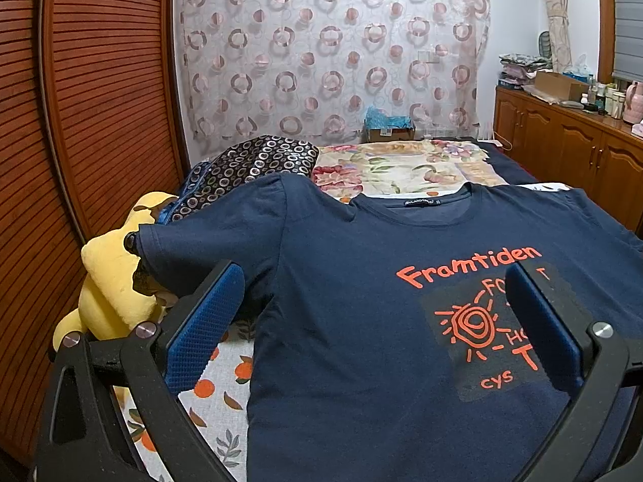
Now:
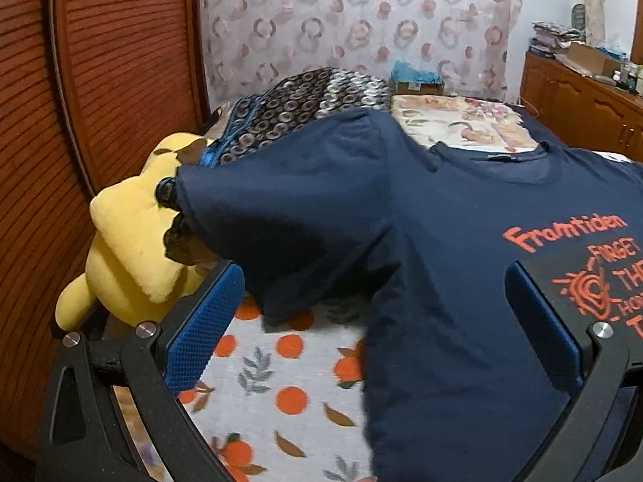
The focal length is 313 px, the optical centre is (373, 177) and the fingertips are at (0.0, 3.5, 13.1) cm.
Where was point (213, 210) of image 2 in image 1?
[158, 255]
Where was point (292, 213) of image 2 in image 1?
[209, 258]
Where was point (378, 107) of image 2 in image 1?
[296, 169]
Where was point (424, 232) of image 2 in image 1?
[317, 273]
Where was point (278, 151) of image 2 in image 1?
[212, 211]
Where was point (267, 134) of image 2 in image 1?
[208, 197]
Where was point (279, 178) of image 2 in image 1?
[206, 232]
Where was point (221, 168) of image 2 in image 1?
[170, 225]
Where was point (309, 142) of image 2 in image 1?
[233, 203]
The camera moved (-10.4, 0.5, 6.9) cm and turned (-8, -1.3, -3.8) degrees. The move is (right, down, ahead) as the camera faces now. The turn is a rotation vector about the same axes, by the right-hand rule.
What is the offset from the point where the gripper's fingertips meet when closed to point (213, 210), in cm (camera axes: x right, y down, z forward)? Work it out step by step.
In image 1: (158, 255)
Lens distortion: too large to triangulate
Depth by eye ≈ 20.1 cm
Right of the camera ≈ -11.4 cm
Down from the camera ≈ 2.3 cm
Offset = (right, down, depth) - fingertips = (-11.4, 2.3, 20.1) - (0.0, 3.5, 13.1) = (-11.4, -1.2, 7.0) cm
Between the fingers? no
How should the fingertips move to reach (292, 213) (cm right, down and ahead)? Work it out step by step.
In image 1: (209, 258)
Lens distortion: too large to triangulate
Depth by eye ≈ 20.5 cm
Right of the camera = (x - centre x) · depth / focal length = (292 - 373) · 20.5 / 313 = -5.3 cm
Down from the camera = (y - centre y) · depth / focal length = (213 - 177) · 20.5 / 313 = 2.4 cm
Offset = (right, down, depth) - fingertips = (-5.3, 2.4, 20.5) - (0.0, 3.5, 13.1) = (-5.3, -1.1, 7.4) cm
Between the fingers? no
